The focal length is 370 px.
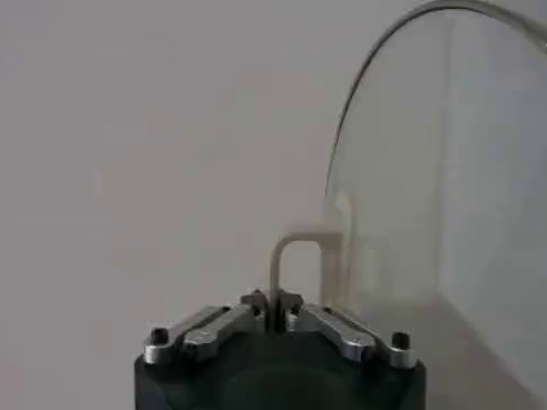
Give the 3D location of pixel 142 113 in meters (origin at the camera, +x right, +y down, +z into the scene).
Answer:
(-0.183, -0.128, 0.502)

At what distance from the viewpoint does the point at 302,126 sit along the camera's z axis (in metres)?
0.504

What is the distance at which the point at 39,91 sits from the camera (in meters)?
0.501

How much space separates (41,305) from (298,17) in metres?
0.546

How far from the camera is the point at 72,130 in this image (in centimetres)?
50.1

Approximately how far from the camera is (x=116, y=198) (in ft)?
1.666

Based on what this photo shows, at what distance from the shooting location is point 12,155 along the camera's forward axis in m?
0.504

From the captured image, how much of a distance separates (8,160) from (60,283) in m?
0.191

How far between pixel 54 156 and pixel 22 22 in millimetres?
194

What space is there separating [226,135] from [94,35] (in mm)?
235

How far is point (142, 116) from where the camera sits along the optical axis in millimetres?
502

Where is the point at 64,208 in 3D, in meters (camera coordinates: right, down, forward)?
(-0.299, 0.006, 0.507)

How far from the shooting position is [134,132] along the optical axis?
503 millimetres

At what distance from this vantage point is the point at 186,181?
508mm

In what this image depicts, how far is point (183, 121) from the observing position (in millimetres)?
504

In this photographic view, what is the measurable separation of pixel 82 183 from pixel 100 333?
22.0 centimetres

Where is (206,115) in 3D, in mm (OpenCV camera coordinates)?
(-93, -124, 504)

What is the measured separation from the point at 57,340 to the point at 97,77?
385mm
